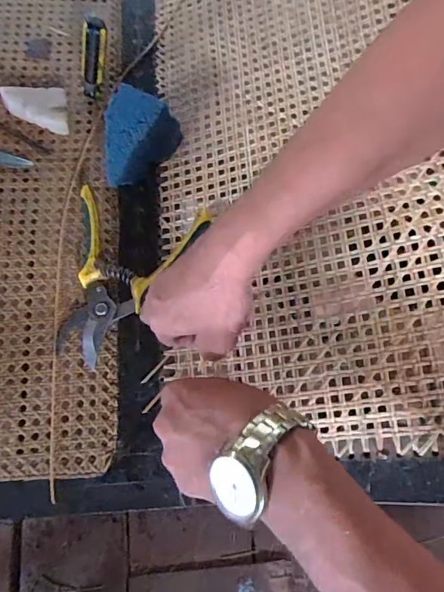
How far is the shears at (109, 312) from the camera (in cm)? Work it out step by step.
Edges: (90, 187), (57, 353)
Physical size across the line of sight ~ 16.6 cm
Size in pixels = sqrt((90 - 57)**2 + (353 - 187)**2) = 169 px
Focal length ~ 440 px
Depth = focal length * physical size / size in pixels = 440 * 16.6 / 169 = 43.2 cm
